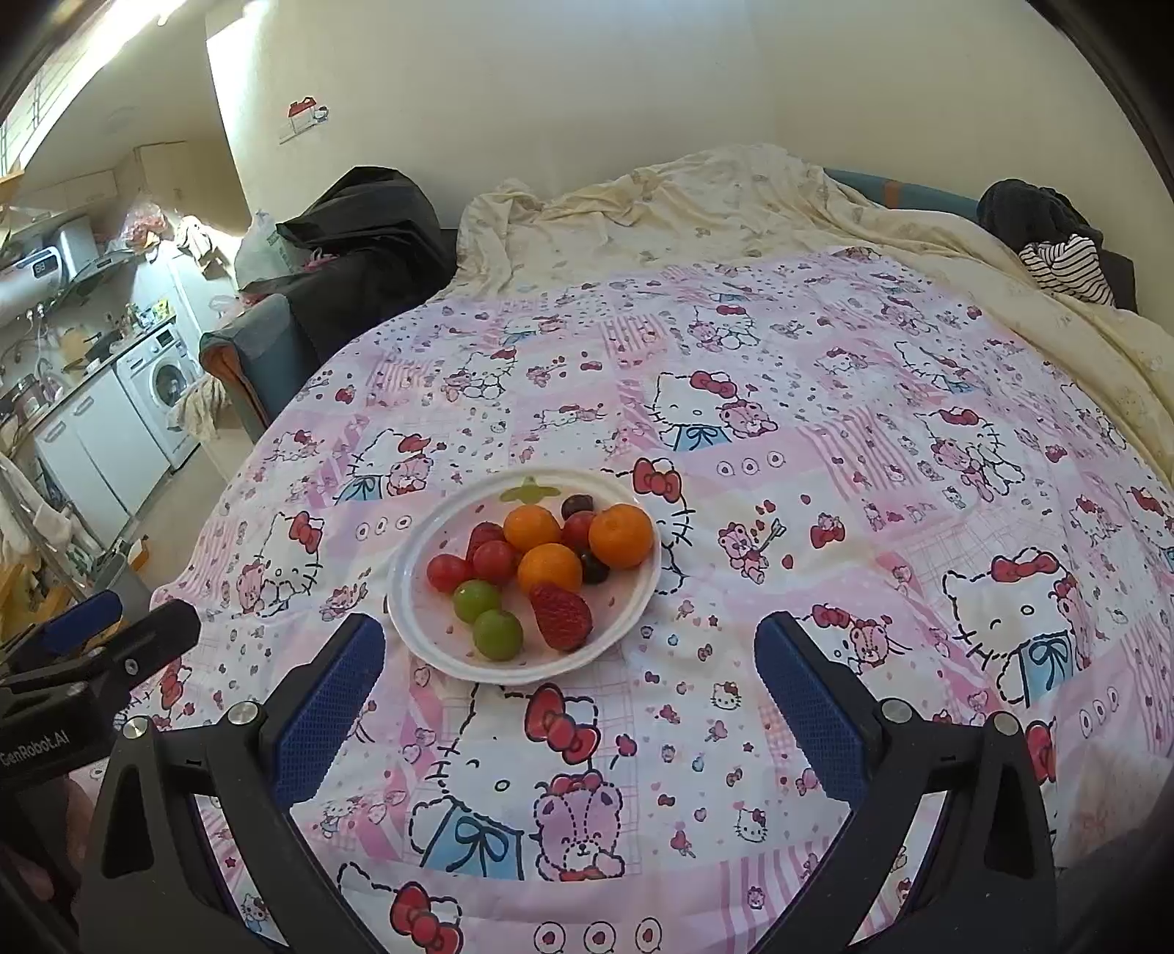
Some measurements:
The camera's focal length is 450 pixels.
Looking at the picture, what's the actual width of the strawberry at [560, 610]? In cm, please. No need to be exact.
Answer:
3 centimeters
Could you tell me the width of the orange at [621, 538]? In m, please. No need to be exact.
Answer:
0.04 meters
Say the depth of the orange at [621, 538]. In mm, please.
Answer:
286 millimeters
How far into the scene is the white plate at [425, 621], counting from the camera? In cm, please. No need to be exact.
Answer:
30 centimeters
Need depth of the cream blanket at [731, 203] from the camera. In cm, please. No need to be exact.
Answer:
111 centimeters
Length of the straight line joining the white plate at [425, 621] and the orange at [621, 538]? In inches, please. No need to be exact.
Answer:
6 inches
